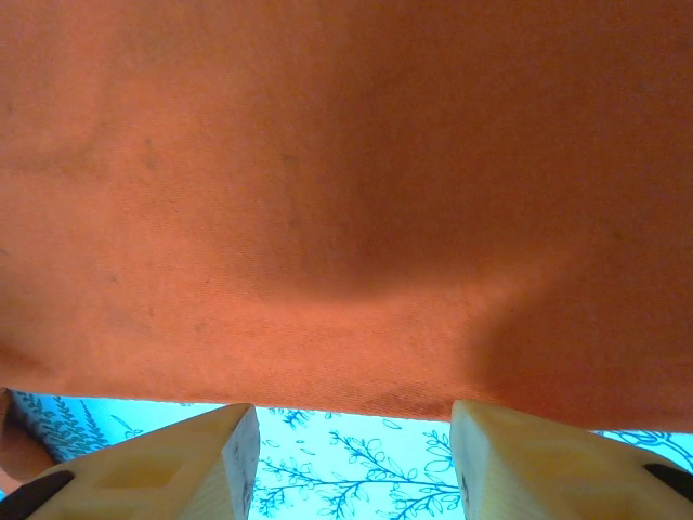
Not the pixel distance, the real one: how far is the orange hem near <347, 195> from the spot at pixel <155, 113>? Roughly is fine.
2 inches
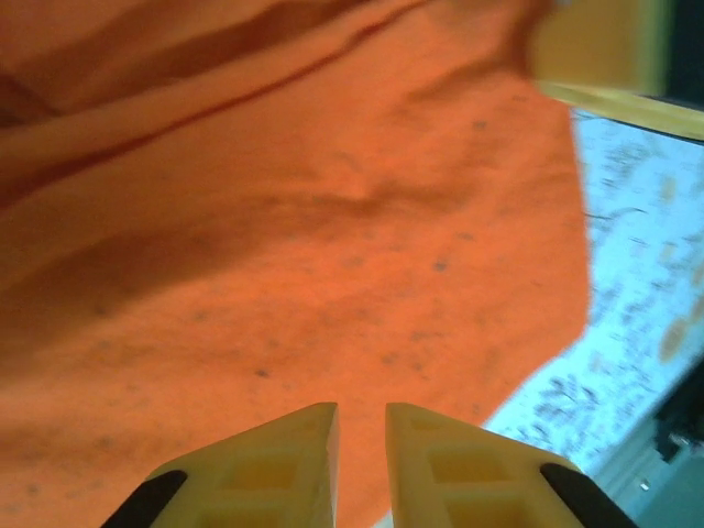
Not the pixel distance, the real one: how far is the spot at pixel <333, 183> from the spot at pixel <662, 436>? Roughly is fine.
16 inches
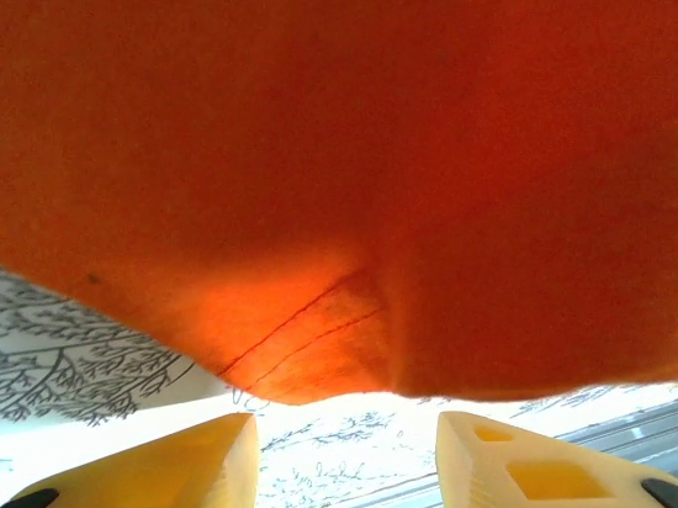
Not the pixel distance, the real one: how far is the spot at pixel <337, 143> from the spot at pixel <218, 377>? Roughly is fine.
2 inches
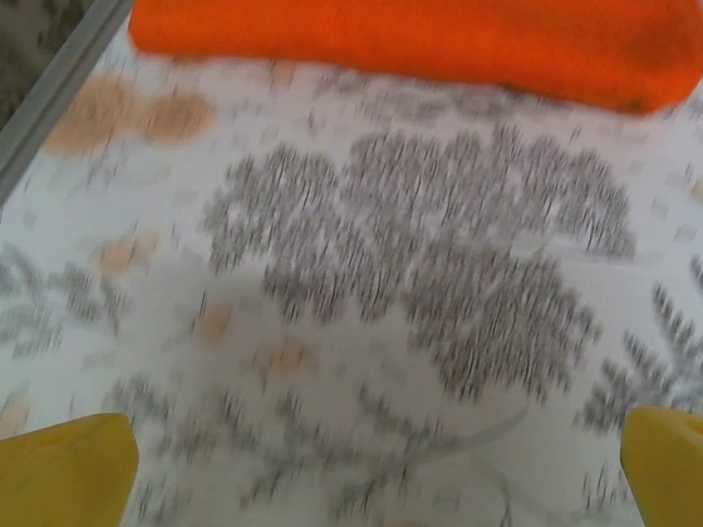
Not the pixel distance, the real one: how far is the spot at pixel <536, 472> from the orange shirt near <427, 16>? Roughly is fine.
6 inches
